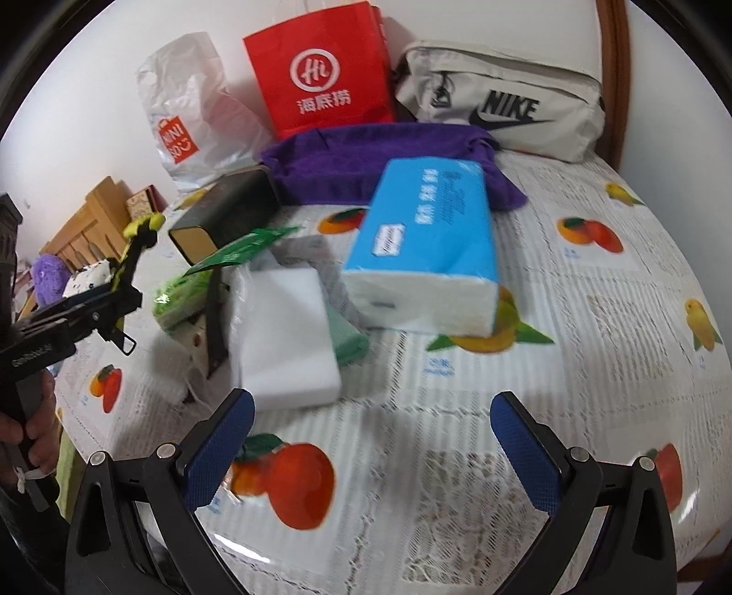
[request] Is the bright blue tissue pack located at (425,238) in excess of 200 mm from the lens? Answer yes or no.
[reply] no
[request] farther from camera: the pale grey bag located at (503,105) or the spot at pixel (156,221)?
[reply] the pale grey bag located at (503,105)
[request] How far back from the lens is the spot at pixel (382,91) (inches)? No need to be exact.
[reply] 15 in
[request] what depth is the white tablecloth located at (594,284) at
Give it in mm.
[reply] 184 mm
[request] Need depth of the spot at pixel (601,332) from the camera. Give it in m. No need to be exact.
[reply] 0.16 m
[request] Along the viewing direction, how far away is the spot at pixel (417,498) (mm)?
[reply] 123 mm
